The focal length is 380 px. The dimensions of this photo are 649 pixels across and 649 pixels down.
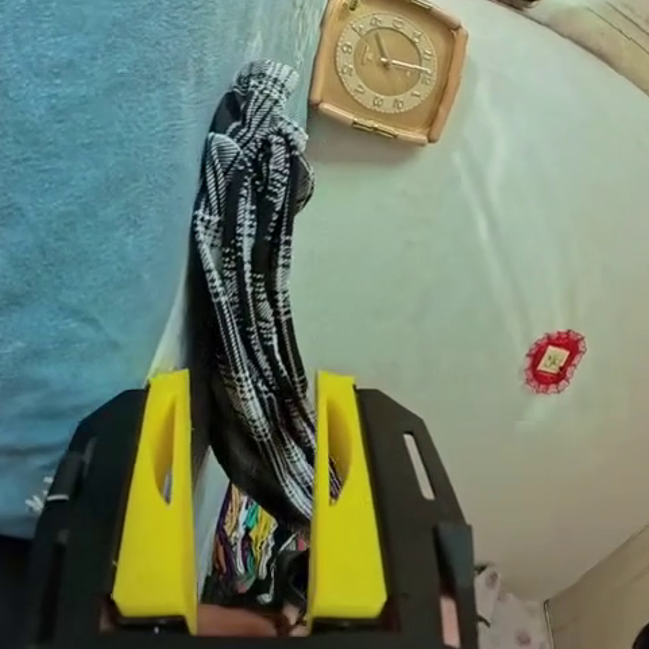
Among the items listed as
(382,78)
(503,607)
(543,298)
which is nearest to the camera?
(382,78)

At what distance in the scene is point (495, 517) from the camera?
204.2 centimetres

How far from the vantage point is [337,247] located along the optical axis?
1397 millimetres

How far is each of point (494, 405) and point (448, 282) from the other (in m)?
0.66

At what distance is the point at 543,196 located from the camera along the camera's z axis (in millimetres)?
1296

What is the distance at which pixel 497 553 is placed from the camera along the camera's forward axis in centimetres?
221.0

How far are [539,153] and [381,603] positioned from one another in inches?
61.48

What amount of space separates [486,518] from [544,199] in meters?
1.78

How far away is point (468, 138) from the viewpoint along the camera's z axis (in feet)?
4.03

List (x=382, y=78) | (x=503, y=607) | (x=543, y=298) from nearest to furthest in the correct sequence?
(x=382, y=78) → (x=543, y=298) → (x=503, y=607)

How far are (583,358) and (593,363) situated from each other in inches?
2.93

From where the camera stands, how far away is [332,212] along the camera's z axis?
1.34 metres

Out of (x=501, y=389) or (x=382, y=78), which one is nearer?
(x=382, y=78)

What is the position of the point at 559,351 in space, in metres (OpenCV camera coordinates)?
(1.054, 0.081, 1.565)

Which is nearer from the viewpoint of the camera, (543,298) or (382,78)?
(382,78)

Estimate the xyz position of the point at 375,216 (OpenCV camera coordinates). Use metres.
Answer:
(0.187, -0.382, 1.351)

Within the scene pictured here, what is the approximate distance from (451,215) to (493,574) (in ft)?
7.97

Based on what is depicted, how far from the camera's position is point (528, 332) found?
5.019 ft

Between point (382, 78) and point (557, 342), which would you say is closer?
point (382, 78)

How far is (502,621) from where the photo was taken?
2.00 meters

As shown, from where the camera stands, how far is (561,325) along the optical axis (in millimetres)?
1510

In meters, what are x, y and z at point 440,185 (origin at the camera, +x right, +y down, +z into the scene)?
(0.414, -0.489, 1.301)

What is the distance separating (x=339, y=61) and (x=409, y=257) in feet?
2.32
